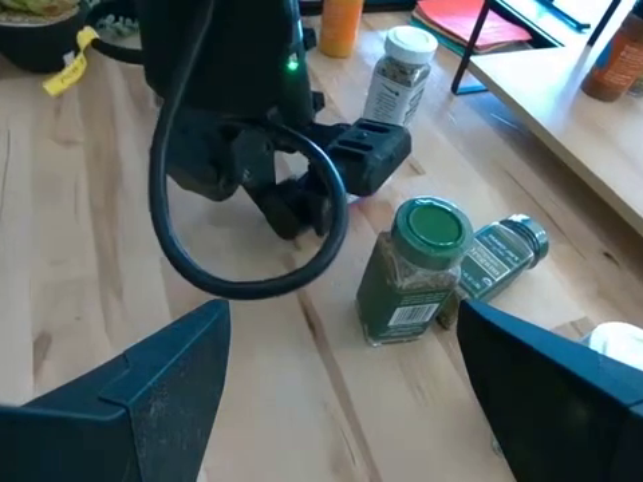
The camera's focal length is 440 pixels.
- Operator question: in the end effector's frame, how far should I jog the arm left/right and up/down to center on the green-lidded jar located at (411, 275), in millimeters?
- right 49 mm, then down 47 mm
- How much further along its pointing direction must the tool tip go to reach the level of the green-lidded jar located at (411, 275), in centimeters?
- ~12.8 cm
